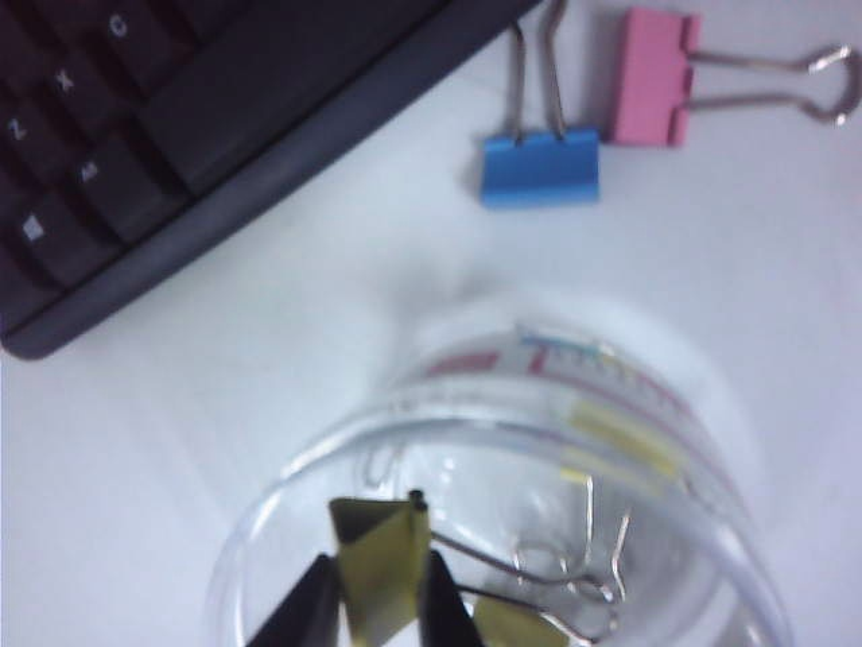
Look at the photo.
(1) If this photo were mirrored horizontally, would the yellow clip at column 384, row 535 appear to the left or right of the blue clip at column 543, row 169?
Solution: right
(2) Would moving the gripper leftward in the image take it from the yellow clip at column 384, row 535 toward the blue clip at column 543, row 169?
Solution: no
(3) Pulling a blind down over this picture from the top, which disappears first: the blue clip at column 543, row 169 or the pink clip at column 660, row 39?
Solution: the pink clip
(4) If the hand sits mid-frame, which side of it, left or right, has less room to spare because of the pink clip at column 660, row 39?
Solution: right
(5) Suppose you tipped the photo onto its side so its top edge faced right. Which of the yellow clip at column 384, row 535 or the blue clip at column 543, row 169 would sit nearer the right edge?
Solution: the blue clip
